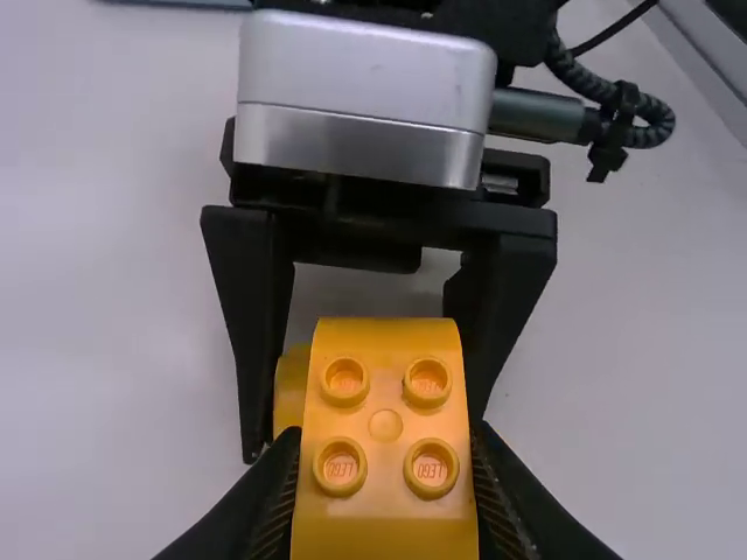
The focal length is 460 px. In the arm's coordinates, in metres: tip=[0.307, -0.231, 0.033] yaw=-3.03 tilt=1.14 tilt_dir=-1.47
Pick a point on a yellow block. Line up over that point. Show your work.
Yellow block: pixel (385, 513)
Spot straight below the gripper: (385, 449)
Error right in the picture ≈ 0.000 m
Error up in the picture ≈ -0.014 m
Picture right, in the arm's axes = (cos(yaw), sin(yaw)) = (cos(-3.03), sin(-3.03)) = (-0.994, -0.111)
Picture up, in the arm's axes = (-sin(yaw), cos(yaw)) = (0.111, -0.994)
Move = error right × picture right + error up × picture up = 0.000 × (-0.994, -0.111) + (-0.014) × (0.111, -0.994) = (-0.002, 0.014) m
Goal = tip + move = (0.307, -0.231) + (-0.002, 0.014) = (0.305, -0.217) m
Length of the move = √((-0.002)² + 0.014²) = 0.014 m
Lined up to begin with (within 0.02 m)? 0.014 < 0.02, so yes
